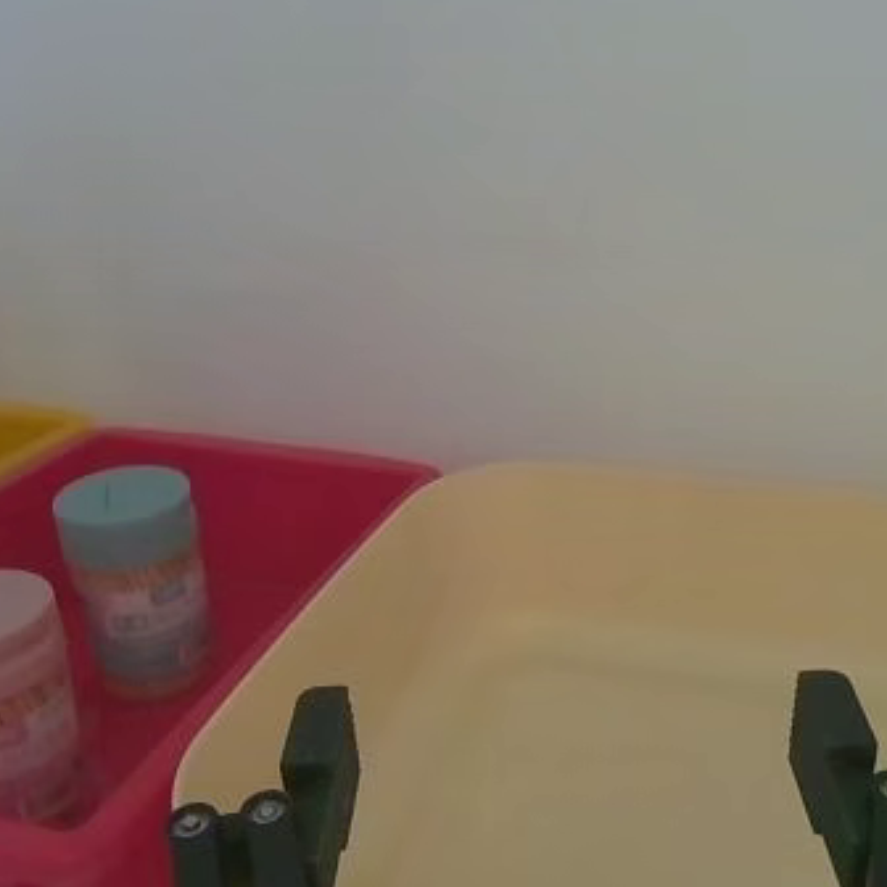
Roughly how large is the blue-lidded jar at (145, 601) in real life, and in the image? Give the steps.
Actual size ≈ 8.6 cm
Edges: (115, 471), (166, 692)
Size in pixels = √((166 - 115)² + (692 - 471)²) = 227 px
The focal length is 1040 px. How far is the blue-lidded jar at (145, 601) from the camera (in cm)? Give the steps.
Distance = focal length × actual size / size in pixels = 1040 × 8.6 / 227 = 39.4 cm
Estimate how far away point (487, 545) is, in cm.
42.8
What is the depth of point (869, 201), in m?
0.371
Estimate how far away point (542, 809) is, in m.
0.349
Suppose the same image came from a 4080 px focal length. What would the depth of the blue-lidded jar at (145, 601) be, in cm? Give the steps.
Distance = focal length × actual size / size in pixels = 4080 × 8.6 / 227 = 154.6 cm
